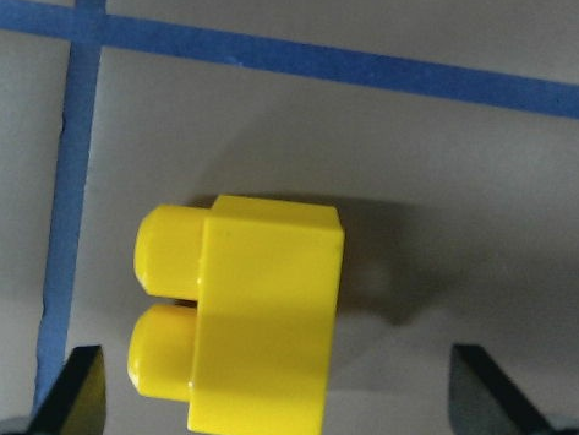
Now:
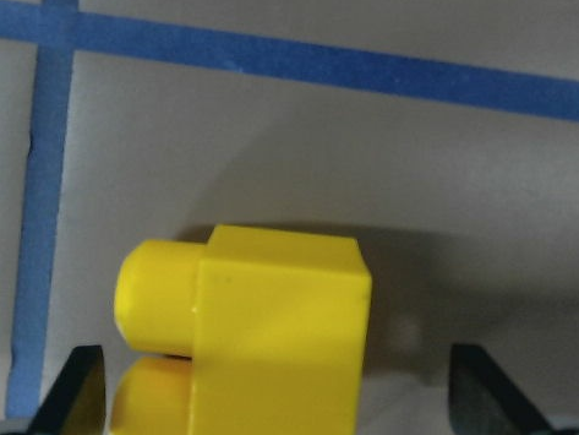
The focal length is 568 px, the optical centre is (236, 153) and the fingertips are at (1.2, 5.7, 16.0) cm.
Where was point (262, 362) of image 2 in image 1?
[255, 303]
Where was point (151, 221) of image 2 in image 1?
[164, 190]
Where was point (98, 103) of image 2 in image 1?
[121, 91]
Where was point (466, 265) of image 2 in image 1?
[428, 228]
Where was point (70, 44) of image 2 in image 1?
[98, 41]
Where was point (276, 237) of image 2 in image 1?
[268, 204]
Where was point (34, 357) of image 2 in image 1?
[62, 307]
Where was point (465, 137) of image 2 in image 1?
[428, 123]
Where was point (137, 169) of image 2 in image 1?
[153, 147]
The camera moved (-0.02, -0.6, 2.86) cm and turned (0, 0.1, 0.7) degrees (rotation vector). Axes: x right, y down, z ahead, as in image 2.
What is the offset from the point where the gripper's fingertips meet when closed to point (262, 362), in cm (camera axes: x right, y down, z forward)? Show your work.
Same point in image 1: (255, 303)
Lens distortion: small
With the camera's turn undone = (255, 303) rotated by (0, -0.1, -0.7) degrees = (256, 303)
Shift in y = 303 - 362 = -59 px
Pixels from centre = 303 - 153 = 150 px
Depth = (focal length * move down - pixels from centre * move ahead) / shift = (568 * (-0.6) - 150 * 2.86) / (-59) = (-340.8 - 429) / (-59) = -769.8 / (-59) = 13.0 cm
Right of the camera = (x - centre x) * depth / focal length = (262 - 236) * 13.0 / 568 = 0.6 cm
Down from the camera = (y - centre y) * depth / focal length = (362 - 153) * 13.0 / 568 = 4.8 cm
From the fingertips = (right, down, depth) - fingertips = (0.6, 4.8, 13.0) - (1.2, 5.7, 16.0) = (-0.6, -0.9, -3.0) cm
Between the fingers? maybe
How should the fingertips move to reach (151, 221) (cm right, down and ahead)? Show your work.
Same point in image 1: (164, 190)
Lens distortion: small
With the camera's turn undone = (164, 190) rotated by (0, -0.1, -0.7) degrees = (163, 191)
Shift in y = 191 - 221 = -30 px
Pixels from centre = 191 - 153 = 38 px
Depth = (focal length * move down - pixels from centre * move ahead) / shift = (568 * (-0.6) - 38 * 2.86) / (-30) = (-340.8 - 108.68) / (-30) = -449.48 / (-30) = 15.0 cm
Right of the camera = (x - centre x) * depth / focal length = (151 - 236) * 15.0 / 568 = -2.2 cm
Down from the camera = (y - centre y) * depth / focal length = (221 - 153) * 15.0 / 568 = 1.8 cm
From the fingertips = (right, down, depth) - fingertips = (-2.2, 1.8, 15.0) - (1.2, 5.7, 16.0) = (-3.4, -3.9, -1.0) cm
Between the fingers? no
